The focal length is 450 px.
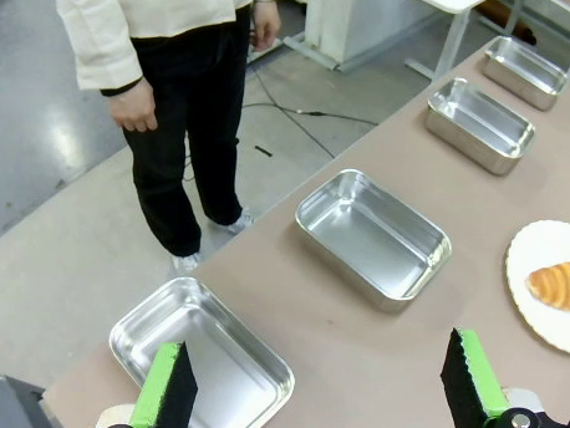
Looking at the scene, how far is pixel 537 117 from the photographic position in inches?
31.79

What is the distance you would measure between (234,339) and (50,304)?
1266 mm

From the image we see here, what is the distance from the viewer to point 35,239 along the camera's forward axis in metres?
1.618

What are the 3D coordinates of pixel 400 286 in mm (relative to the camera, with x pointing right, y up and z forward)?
(147, -92, 559)

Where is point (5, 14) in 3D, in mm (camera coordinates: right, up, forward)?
(-2099, 1525, 2717)

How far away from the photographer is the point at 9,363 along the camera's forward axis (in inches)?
51.77

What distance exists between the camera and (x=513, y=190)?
26.86 inches

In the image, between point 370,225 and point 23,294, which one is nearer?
point 370,225

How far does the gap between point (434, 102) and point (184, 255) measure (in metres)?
1.051

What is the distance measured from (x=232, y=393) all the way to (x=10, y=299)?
4.565 feet

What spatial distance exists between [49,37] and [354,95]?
1.944 meters

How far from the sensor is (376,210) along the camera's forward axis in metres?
0.607

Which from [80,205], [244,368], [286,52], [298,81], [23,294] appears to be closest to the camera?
[244,368]

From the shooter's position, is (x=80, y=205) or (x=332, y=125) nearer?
(x=80, y=205)

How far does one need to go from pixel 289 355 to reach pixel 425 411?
0.569 ft

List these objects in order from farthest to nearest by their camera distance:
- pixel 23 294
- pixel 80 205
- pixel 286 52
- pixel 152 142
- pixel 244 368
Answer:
pixel 286 52 → pixel 80 205 → pixel 23 294 → pixel 152 142 → pixel 244 368

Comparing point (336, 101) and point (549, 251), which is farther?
point (336, 101)

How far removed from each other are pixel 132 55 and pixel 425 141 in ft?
1.661

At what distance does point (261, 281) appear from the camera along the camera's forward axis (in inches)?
22.08

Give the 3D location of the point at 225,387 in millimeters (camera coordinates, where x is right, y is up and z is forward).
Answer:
(-66, -193, 475)

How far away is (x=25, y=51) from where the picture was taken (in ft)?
7.825

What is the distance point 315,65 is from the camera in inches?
91.69

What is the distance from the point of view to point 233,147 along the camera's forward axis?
1.265 m
